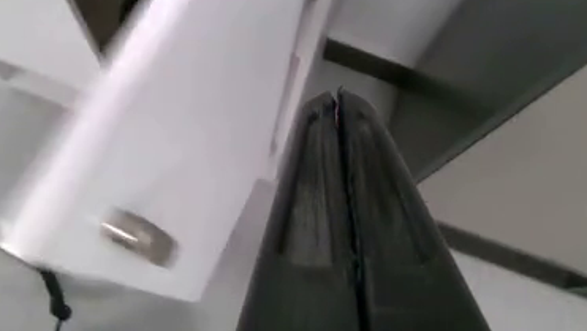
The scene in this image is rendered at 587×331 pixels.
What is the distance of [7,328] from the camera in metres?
0.911

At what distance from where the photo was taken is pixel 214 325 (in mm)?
939

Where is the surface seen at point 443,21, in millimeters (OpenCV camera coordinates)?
(274, -263, 922)

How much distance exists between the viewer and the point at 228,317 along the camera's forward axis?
95.1 cm

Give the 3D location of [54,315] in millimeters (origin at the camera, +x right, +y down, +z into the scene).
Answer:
(-425, 266, 938)

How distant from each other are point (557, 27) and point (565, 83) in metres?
0.059

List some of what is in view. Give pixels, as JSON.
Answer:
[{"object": "open door", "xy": [190, 121]}]

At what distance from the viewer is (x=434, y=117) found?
2.536 ft

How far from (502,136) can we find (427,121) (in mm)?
220

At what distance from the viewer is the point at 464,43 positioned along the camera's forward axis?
2.465 ft

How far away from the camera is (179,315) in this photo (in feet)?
3.119

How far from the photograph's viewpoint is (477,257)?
102.1cm

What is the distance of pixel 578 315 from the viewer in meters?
1.034
